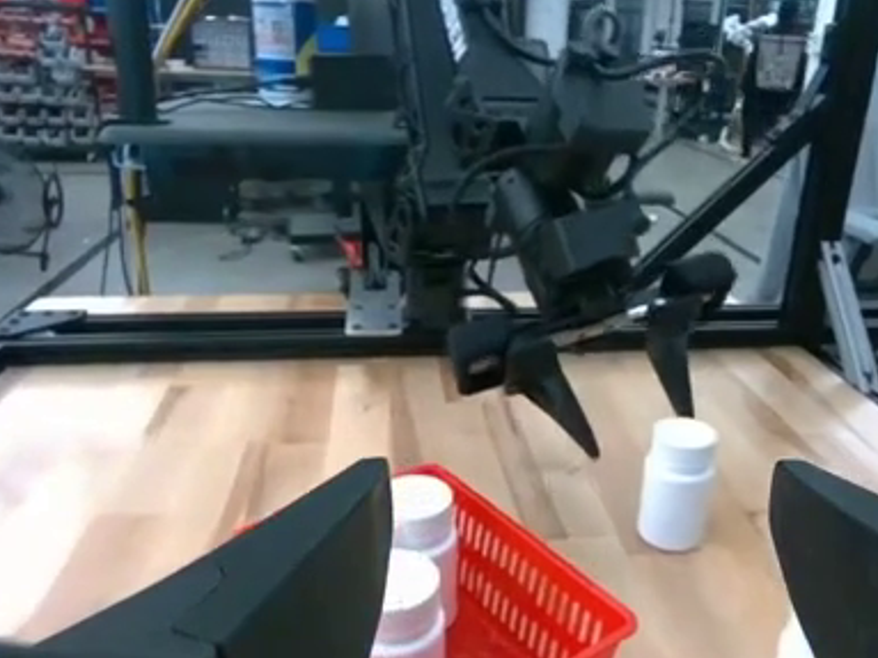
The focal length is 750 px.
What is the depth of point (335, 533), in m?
0.081
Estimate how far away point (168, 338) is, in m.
0.650
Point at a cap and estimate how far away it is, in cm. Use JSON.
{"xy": [411, 583], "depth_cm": 28.6}
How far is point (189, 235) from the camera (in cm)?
373.2
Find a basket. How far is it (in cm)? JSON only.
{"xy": [539, 629], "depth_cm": 33.6}
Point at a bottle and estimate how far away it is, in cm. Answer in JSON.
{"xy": [677, 494], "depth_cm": 41.5}
